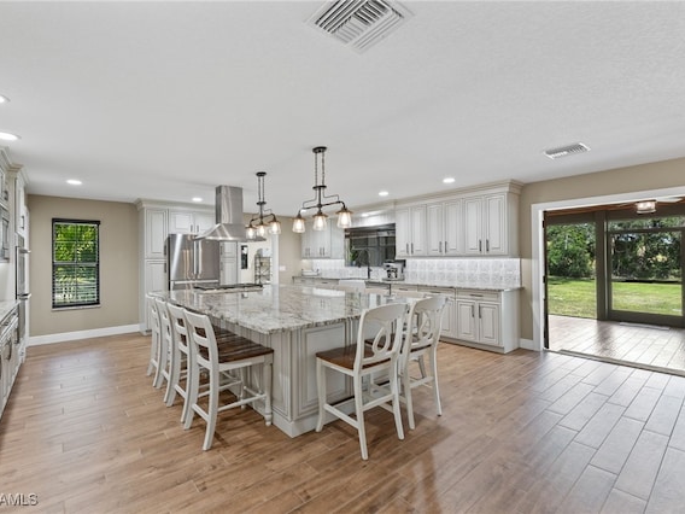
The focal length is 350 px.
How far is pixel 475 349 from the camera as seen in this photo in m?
5.13

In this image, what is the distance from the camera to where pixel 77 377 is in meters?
4.00

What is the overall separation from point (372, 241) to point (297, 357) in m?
4.76

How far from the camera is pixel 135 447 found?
2.51 metres

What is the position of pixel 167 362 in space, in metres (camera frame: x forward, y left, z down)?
(4.12, 2.05, 1.23)

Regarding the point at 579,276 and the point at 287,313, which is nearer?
the point at 287,313

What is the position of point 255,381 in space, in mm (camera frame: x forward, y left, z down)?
(3168, 784, 1119)

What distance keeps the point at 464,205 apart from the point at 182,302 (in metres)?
4.26

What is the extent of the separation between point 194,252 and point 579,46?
247 inches

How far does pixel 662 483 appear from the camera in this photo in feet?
6.84

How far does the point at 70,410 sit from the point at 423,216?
530 centimetres

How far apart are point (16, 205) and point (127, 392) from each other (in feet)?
8.60

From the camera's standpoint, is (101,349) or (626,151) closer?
(626,151)

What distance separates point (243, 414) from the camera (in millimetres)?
3025

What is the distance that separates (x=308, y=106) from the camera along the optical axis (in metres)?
2.54

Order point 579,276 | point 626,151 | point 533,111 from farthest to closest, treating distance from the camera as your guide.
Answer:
point 579,276 → point 626,151 → point 533,111

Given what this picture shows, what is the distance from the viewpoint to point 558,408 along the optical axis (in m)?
3.10

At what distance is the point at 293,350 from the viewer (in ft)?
8.78

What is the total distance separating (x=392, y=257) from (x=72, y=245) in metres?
5.66

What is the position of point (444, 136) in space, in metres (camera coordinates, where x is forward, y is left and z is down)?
(3.22, -0.92, -1.09)

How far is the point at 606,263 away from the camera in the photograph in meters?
7.35

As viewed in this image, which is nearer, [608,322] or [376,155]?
[376,155]

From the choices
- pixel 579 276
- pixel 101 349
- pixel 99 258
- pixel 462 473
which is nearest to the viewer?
pixel 462 473
